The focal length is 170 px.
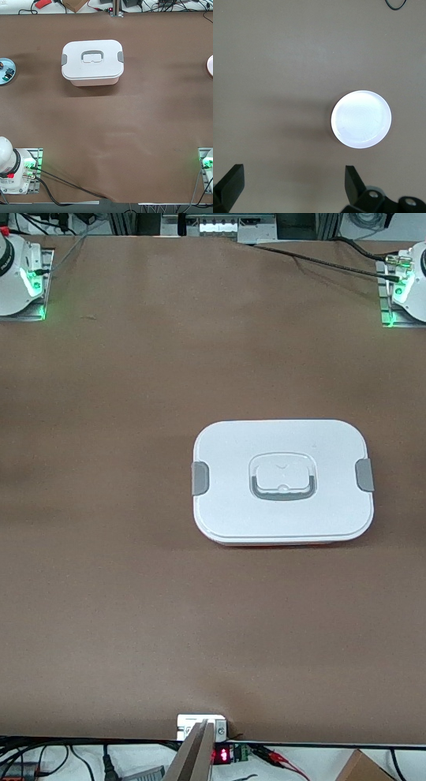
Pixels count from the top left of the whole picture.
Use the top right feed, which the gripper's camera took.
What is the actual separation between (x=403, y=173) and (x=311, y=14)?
1.942ft

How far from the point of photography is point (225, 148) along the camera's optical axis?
561 mm

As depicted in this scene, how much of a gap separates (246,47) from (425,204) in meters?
0.545

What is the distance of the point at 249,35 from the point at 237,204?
0.588m

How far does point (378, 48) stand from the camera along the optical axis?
521 mm

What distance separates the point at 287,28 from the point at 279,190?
537mm

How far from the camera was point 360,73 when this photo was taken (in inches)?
20.95

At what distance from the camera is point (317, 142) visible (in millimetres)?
568

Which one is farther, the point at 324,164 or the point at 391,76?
the point at 324,164

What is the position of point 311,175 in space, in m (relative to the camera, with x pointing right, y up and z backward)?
(-0.029, -0.240, -0.589)

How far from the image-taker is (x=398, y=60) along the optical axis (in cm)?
52.9

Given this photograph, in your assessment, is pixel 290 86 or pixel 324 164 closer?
pixel 290 86

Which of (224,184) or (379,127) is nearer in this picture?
(224,184)

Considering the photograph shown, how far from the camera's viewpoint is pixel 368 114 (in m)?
0.552

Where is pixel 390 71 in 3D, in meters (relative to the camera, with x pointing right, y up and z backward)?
(0.215, 0.105, -0.534)

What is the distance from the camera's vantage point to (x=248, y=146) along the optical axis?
562 mm

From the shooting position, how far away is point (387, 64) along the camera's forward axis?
0.530 m

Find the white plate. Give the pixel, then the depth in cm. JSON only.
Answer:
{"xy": [361, 118], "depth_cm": 55.3}
